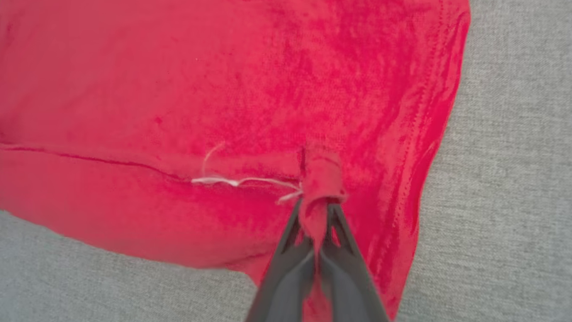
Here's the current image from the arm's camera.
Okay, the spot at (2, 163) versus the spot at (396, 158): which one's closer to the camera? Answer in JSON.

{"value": "spot at (396, 158)"}

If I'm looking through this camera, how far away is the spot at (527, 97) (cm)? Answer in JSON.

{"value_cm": 13.1}

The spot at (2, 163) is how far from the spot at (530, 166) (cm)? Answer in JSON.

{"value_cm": 30.4}

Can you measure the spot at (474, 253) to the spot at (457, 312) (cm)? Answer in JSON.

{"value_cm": 2.5}

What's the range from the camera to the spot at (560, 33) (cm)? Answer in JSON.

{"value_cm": 13.5}

